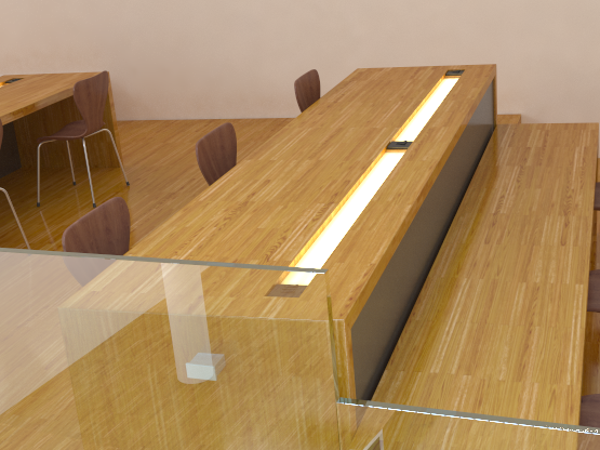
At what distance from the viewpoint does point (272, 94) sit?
7.03 meters

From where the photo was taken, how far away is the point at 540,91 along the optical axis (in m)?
6.45

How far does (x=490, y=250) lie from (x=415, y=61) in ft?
11.3

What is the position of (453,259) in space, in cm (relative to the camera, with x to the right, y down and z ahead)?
(54, 12, 337)

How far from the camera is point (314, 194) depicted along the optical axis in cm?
318

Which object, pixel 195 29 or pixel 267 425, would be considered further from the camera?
pixel 195 29

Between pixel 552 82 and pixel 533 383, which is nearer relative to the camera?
pixel 533 383

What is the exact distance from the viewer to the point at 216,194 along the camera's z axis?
328 centimetres

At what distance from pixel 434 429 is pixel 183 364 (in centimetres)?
62

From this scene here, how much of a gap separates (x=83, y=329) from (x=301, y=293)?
614 millimetres

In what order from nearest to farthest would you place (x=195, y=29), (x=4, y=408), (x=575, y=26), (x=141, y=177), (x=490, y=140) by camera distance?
(x=4, y=408), (x=490, y=140), (x=141, y=177), (x=575, y=26), (x=195, y=29)

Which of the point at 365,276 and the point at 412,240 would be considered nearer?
the point at 365,276

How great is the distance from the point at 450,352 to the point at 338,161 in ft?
3.46

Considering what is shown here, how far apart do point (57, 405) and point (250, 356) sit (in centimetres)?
61

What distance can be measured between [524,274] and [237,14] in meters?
4.25

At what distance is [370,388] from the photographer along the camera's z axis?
2.55m

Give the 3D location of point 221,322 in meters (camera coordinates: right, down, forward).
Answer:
(-0.18, 0.23, 2.22)

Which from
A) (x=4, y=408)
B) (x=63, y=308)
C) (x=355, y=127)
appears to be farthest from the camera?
(x=355, y=127)

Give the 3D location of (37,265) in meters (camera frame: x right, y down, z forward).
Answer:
(-0.65, 0.10, 2.37)

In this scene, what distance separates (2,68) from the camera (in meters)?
7.63

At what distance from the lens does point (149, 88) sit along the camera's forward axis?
288 inches

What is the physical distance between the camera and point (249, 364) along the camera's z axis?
223cm

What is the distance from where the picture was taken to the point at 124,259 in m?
2.27
